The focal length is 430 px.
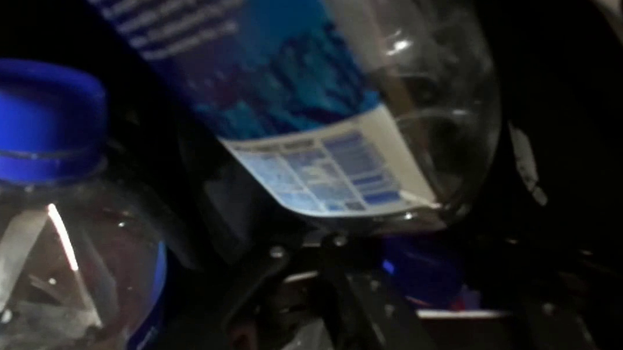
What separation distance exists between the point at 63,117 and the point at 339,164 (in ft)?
0.208

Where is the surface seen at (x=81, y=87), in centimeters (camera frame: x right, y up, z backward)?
(-5.4, 2.1, -10.3)

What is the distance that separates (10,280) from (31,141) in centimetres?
3.3

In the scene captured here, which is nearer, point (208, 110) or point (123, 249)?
point (208, 110)

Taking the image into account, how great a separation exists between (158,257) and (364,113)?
87 mm

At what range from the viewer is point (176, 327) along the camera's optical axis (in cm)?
9.1

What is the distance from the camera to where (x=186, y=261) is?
0.147 metres

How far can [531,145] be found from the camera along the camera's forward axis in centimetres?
11.6

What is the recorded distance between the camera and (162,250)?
138 mm

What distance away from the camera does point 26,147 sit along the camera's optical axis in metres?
0.098

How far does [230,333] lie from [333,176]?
0.129ft

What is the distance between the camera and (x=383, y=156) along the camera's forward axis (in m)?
0.086

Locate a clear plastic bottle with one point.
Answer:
[326,99]

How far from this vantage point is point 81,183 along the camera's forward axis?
0.371ft

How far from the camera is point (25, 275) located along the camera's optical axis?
0.103 metres

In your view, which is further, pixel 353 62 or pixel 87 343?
pixel 87 343

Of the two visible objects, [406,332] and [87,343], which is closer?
[406,332]

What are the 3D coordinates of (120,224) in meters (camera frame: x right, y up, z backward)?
(-0.054, -0.014, -0.123)
